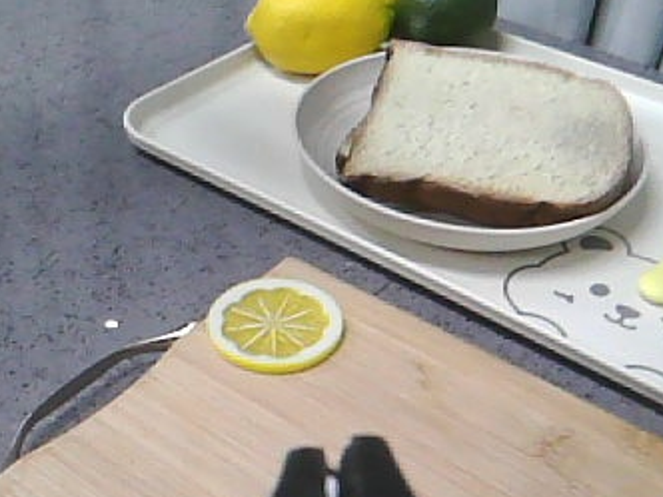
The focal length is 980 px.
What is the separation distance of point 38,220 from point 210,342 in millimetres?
147

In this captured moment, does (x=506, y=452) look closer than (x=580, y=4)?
Yes

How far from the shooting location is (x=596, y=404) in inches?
16.59

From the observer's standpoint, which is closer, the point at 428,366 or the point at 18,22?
the point at 428,366

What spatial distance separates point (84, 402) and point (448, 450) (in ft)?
0.481

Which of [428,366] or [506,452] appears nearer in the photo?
[506,452]

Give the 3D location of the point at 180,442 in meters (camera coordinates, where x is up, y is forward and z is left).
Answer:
(-0.073, 0.368, 0.056)

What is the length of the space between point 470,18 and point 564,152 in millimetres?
166

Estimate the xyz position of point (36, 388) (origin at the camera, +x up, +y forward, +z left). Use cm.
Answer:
(-5.8, 41.2, 12.3)

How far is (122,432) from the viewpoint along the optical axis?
1.216ft

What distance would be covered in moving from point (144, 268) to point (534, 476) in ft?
0.707

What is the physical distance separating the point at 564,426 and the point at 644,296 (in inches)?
4.56

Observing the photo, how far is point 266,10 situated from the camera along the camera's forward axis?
616 millimetres

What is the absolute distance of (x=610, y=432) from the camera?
1.260ft

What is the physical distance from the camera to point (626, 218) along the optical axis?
53.1 cm

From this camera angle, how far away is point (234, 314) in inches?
16.67

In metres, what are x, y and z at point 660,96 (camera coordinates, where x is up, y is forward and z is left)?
(0.096, 0.628, -0.209)

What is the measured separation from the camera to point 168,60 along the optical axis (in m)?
0.658

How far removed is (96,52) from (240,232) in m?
0.225

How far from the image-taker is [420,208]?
1.639 ft

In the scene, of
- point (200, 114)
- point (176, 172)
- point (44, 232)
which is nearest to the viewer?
point (44, 232)

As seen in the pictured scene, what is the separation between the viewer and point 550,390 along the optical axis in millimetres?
401

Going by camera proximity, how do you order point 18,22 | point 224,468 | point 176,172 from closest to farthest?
point 224,468 → point 176,172 → point 18,22
